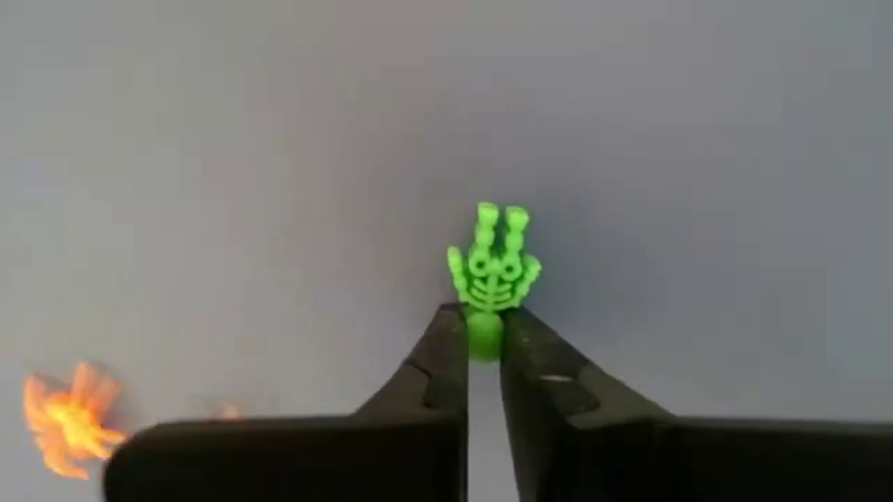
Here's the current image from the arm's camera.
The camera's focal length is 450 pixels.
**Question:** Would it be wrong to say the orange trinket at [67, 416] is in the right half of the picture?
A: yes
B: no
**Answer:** A

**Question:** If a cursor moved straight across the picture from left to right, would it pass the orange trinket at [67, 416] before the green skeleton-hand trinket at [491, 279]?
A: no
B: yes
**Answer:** B

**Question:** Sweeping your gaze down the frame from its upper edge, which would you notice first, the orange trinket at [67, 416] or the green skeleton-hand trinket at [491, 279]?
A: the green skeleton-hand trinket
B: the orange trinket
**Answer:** A

